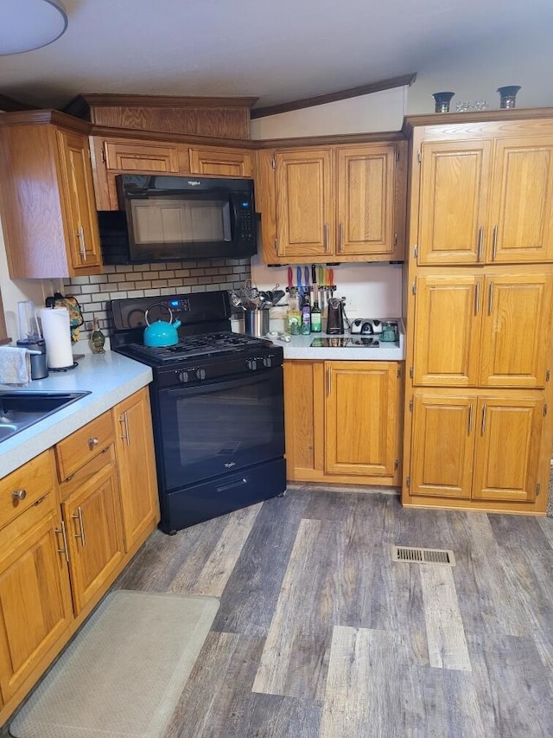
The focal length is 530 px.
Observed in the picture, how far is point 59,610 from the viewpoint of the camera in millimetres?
1930

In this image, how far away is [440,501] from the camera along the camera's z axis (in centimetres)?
310

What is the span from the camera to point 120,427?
238 cm

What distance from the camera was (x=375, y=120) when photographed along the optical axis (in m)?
3.25

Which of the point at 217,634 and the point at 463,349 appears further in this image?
the point at 463,349

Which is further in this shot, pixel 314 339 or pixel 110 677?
pixel 314 339

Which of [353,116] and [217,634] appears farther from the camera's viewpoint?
[353,116]

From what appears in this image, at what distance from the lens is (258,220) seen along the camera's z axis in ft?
11.2

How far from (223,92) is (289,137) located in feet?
1.61

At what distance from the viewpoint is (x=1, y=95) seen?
8.43 feet

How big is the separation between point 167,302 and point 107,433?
1.25 m

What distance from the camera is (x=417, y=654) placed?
200cm

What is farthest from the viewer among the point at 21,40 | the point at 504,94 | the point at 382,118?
the point at 382,118

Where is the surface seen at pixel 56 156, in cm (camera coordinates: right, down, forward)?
(-102, -98, 246)

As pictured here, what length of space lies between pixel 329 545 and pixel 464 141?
2.15 m

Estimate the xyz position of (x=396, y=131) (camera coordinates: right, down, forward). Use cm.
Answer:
(68, -135, 304)

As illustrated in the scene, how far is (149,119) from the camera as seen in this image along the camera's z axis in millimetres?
2938

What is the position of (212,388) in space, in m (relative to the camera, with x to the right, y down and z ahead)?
(-0.34, 0.11, 2.83)

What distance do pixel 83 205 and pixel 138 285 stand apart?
0.67m

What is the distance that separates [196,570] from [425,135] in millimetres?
2426

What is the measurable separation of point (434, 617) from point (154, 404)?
1.61m

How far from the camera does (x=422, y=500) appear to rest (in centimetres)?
312

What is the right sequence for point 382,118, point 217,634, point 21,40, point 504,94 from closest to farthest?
point 21,40 → point 217,634 → point 504,94 → point 382,118
